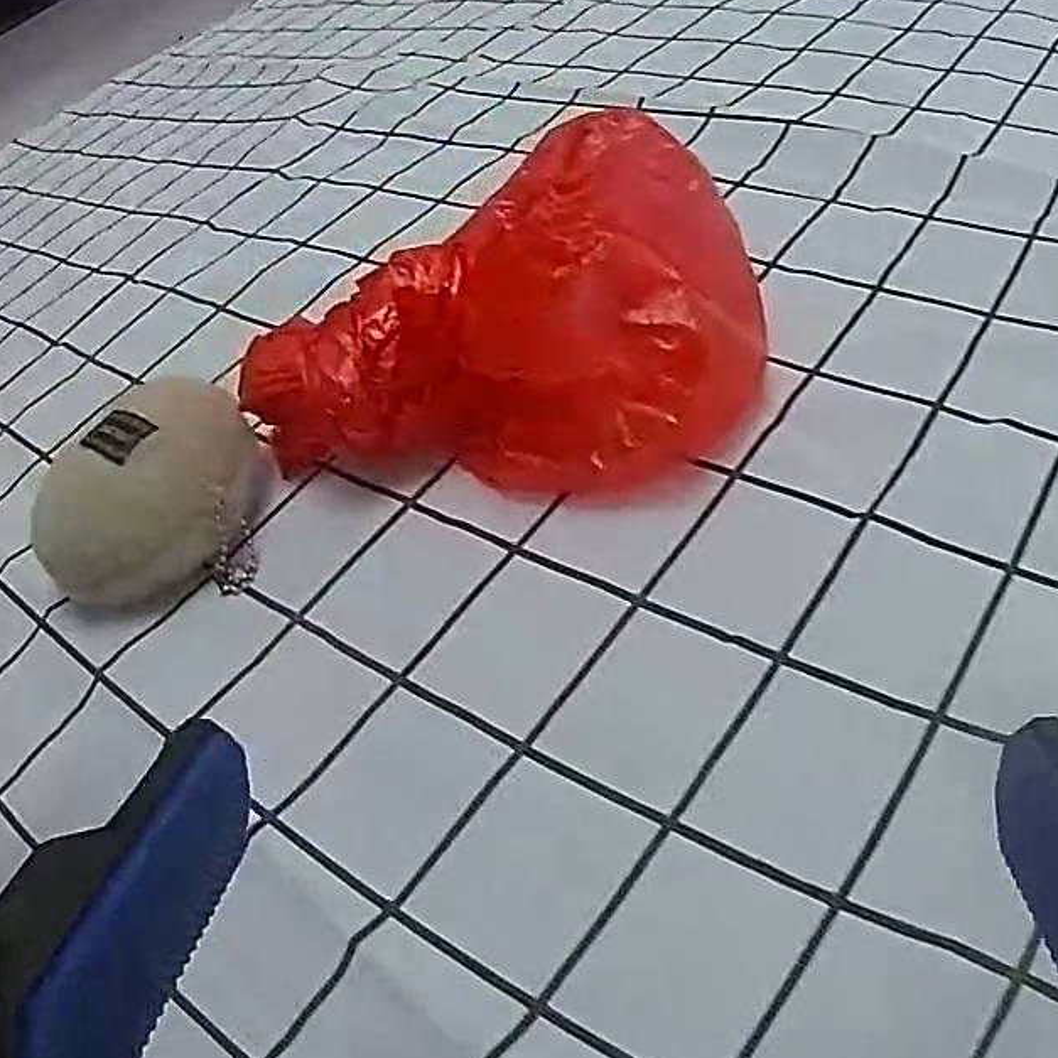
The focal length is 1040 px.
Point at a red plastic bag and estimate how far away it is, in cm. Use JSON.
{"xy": [584, 338], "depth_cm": 24.9}
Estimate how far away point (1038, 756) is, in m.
0.104
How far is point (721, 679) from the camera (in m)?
0.230
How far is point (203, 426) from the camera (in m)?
0.276
